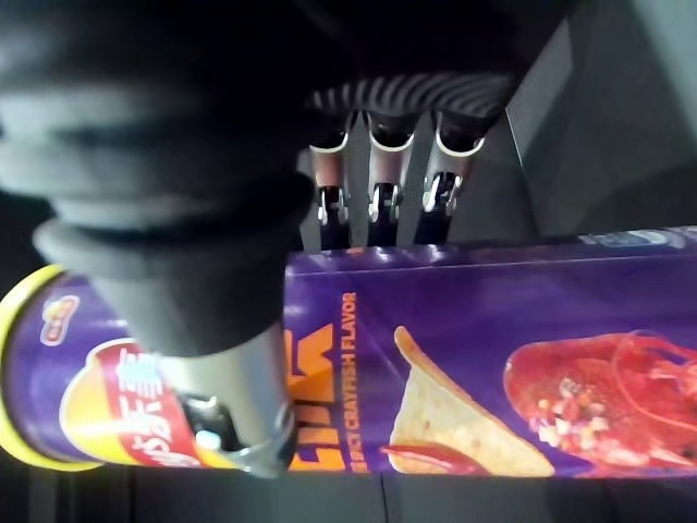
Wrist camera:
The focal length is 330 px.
I'd like to know the distance between point column 515, row 255 and point column 528, row 462.
A) 57mm
B) 101mm
Answer: A
Can you measure point column 50, row 84 to point column 491, row 102?
A) 155mm
B) 76mm
C) 316mm
D) 37mm
Answer: B
Point column 50, row 84 — depth?
A) 20mm
B) 34mm
Answer: B
Point column 462, row 426: more than 200mm from the lens or not?
A) No
B) Yes
Answer: A
I need to know which is nearer the camera, point column 491, row 102 or point column 77, row 254.
A) point column 491, row 102
B) point column 77, row 254
Answer: B
